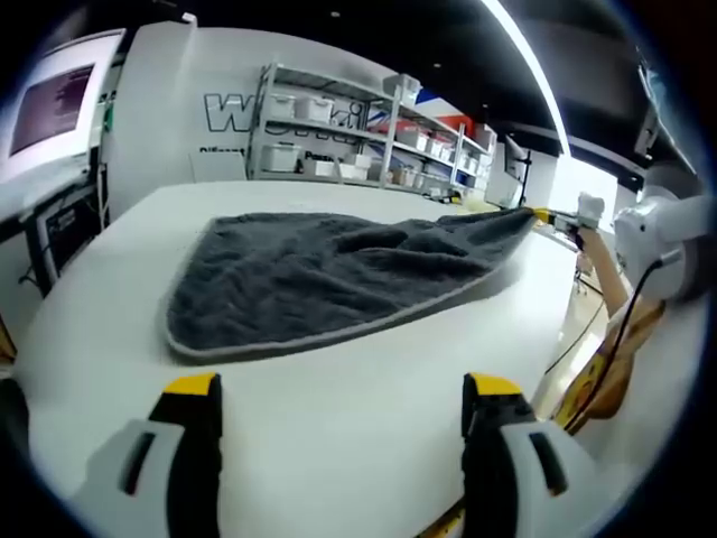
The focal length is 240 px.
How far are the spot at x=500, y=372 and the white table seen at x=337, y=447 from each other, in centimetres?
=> 15.1
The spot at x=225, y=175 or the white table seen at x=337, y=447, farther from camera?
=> spot at x=225, y=175
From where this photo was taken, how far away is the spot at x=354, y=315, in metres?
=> 0.203
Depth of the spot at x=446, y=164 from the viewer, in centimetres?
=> 358.9
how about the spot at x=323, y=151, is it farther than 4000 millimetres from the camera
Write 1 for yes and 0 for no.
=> 0
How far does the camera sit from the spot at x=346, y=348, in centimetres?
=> 17.5
